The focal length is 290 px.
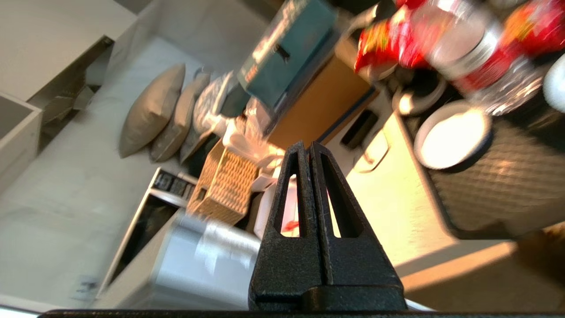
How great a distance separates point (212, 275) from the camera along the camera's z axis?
262 mm

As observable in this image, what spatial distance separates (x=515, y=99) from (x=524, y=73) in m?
0.03

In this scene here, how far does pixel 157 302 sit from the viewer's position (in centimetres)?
24.6

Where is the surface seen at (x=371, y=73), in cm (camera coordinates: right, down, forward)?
(17.9, -17.3, 57.4)

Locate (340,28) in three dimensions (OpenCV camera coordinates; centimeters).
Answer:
(12.6, -28.5, 62.0)

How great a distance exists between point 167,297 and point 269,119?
1.806 feet

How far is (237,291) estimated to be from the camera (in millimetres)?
266

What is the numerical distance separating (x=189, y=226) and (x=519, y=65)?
436 mm

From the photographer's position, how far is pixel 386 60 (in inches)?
21.29

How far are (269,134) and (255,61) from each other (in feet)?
0.60

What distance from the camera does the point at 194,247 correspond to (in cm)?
26.8

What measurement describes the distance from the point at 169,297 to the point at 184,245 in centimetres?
4.5

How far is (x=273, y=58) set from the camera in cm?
63.6

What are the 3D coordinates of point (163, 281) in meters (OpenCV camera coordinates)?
(-0.101, 0.103, 0.239)

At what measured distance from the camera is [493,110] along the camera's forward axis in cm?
40.5

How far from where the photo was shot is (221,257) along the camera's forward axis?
10.85 inches

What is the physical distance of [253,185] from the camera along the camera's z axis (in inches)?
38.37
